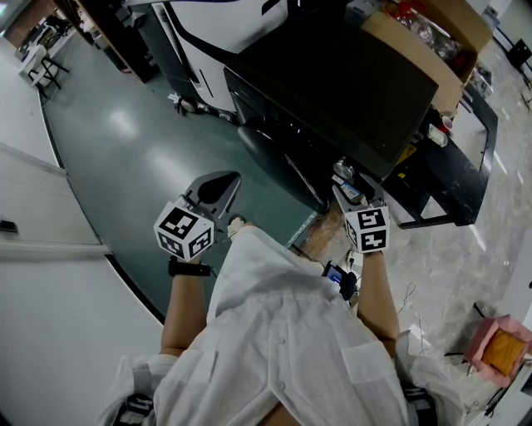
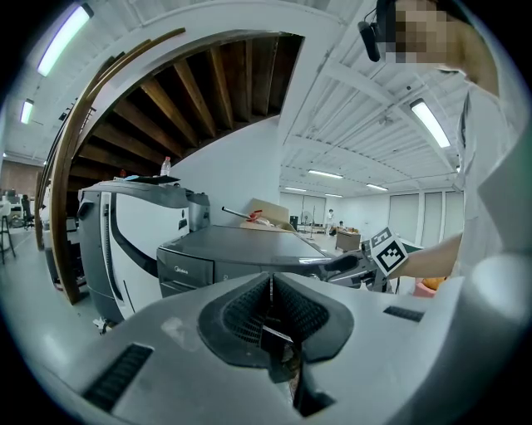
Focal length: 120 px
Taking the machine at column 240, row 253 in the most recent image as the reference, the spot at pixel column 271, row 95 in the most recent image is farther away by 0.9 m.
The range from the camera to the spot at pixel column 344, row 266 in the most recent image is 0.3 m.
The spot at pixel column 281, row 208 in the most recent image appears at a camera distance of 1.8 m.
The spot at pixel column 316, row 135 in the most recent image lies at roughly 2.2 m from the camera.
